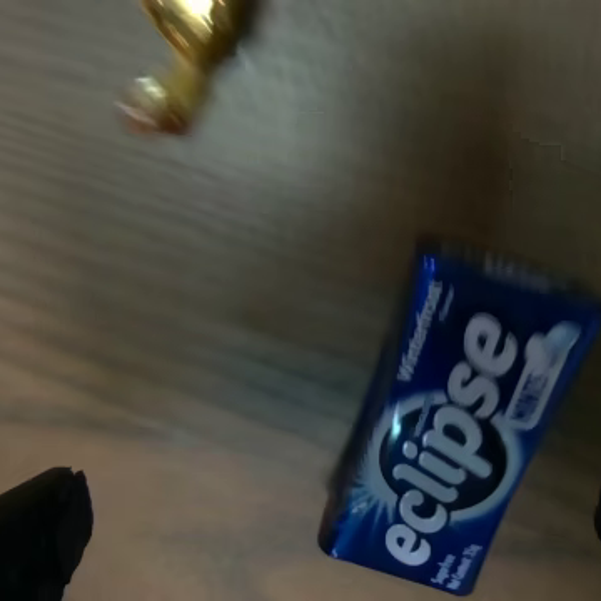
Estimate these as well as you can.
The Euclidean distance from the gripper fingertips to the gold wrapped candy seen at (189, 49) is 11.1 cm.
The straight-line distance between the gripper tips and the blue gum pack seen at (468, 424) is 4.2 cm.
